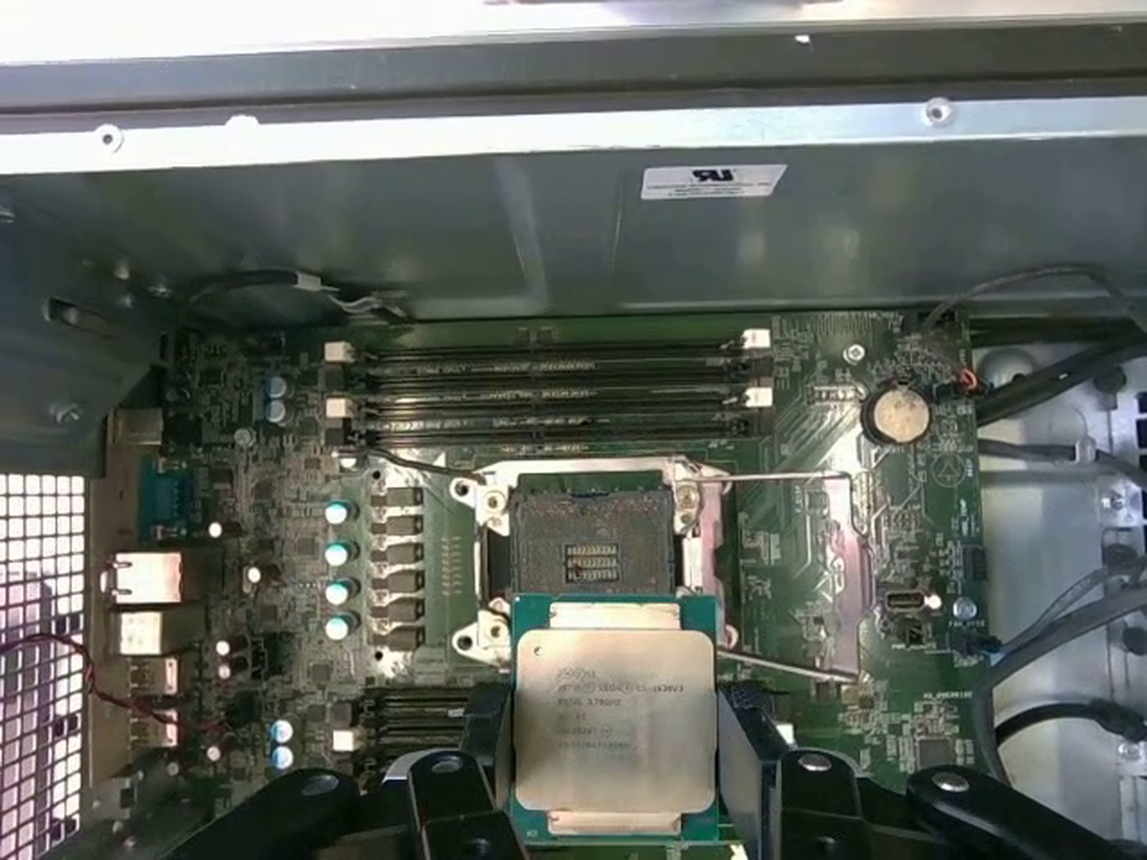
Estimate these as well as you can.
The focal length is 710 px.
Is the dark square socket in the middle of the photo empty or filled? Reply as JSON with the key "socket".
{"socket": "empty"}
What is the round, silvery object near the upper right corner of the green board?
A coin cell battery
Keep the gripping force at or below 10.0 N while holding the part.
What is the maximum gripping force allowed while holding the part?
The maximum gripping force allowed is 10.0 N.
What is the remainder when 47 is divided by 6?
5
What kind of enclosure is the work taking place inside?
The work is taking place inside an open metal computer case.
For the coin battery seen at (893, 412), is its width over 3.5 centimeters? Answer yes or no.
No.
